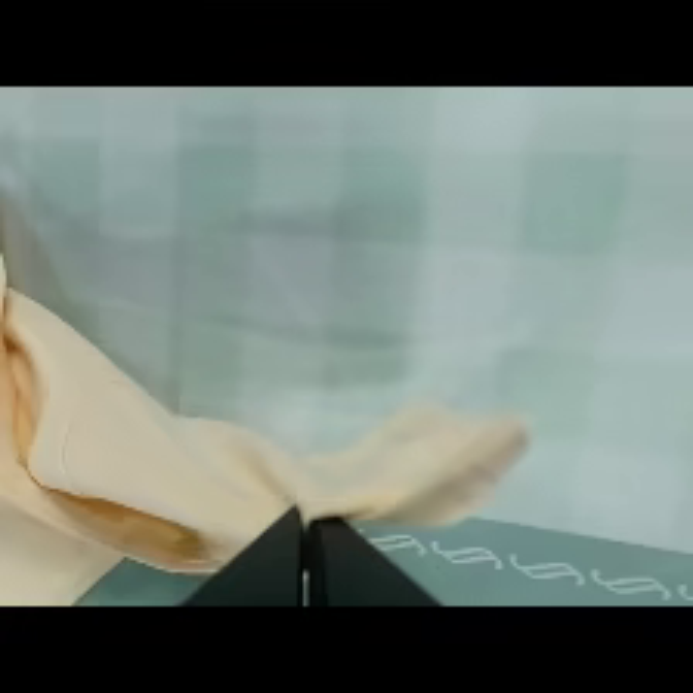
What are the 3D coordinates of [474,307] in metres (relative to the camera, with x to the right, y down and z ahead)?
(0.078, -0.035, 0.319)

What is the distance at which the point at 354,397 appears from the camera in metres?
0.342

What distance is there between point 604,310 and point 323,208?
0.434 feet

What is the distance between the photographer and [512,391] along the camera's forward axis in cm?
32.1

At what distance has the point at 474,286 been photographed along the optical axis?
1.040ft

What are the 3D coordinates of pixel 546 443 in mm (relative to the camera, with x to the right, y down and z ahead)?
(111, 27, 322)

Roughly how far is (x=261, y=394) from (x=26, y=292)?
5.57 inches

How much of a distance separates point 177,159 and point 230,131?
0.098 feet

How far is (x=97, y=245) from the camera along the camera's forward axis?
0.365m

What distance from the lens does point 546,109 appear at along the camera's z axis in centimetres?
29.6

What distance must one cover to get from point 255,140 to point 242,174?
0.016m

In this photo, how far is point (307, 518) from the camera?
7.20 inches

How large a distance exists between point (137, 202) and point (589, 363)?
0.746 ft

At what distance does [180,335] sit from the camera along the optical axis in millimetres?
361

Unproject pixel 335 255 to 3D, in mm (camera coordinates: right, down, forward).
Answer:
(16, -61, 332)

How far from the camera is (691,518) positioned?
0.311 m

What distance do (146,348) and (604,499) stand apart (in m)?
0.233

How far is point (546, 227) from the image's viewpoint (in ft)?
0.998
